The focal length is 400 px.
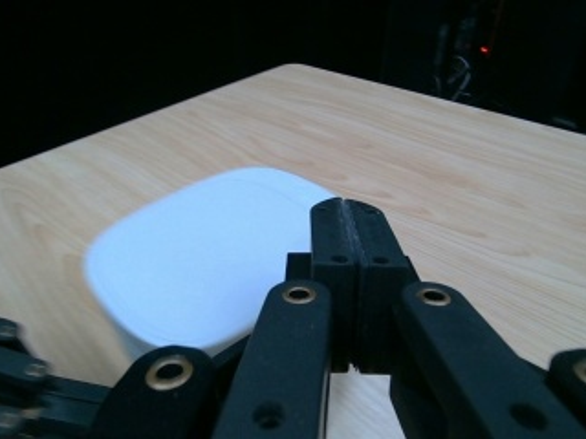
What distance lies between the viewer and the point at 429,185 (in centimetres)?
36.8

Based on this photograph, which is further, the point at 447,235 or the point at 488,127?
the point at 488,127

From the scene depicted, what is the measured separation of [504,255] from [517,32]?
149.3 cm

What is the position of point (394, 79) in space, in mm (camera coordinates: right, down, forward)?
(393, -540, 1514)

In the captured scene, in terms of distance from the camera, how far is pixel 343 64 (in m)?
1.399

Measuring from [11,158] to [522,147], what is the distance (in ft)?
2.982

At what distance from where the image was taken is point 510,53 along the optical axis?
1476 mm

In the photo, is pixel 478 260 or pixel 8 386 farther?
pixel 478 260

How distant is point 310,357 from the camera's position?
0.187 ft

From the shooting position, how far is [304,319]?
66mm

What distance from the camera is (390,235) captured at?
88mm

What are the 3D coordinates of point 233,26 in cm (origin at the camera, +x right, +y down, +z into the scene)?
(-16.4, -53.7, 111.0)

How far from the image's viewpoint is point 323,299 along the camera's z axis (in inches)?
2.80

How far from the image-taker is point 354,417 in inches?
8.06

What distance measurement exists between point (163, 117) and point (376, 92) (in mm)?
289

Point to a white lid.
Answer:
[198, 251]

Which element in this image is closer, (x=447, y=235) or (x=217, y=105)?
(x=447, y=235)

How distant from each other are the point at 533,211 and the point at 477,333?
32.3 centimetres
